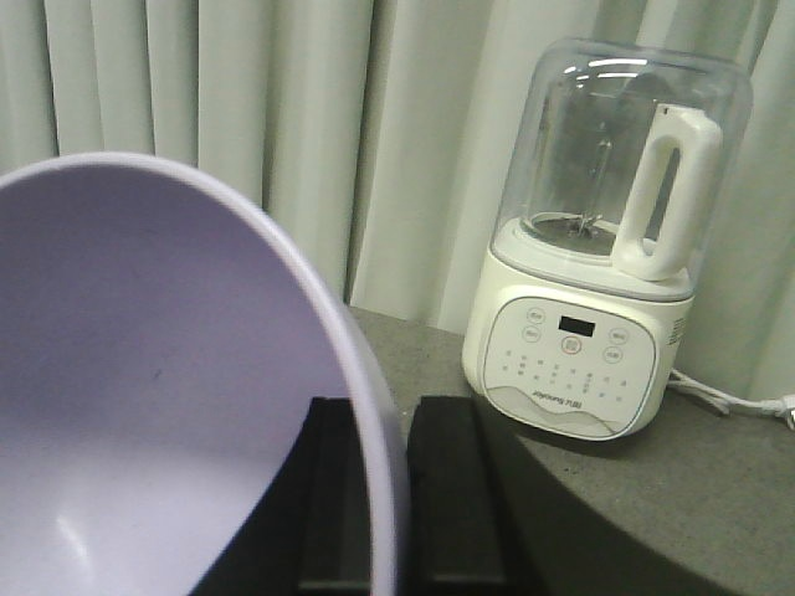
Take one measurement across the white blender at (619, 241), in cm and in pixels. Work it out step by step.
Physical size ≈ 19.9 cm
Endpoints: (500, 210), (699, 262)
Size in the image = √((699 - 500)² + (262 - 210)²) = 206 px
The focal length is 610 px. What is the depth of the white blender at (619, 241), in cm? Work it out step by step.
Depth = focal length · physical size / size in the image = 610 · 19.9 / 206 = 58.9 cm
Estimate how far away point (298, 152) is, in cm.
82.9
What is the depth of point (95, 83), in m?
0.852
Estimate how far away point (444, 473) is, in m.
0.091
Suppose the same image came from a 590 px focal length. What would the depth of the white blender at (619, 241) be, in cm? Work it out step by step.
Depth = focal length · physical size / size in the image = 590 · 19.9 / 206 = 57.0 cm
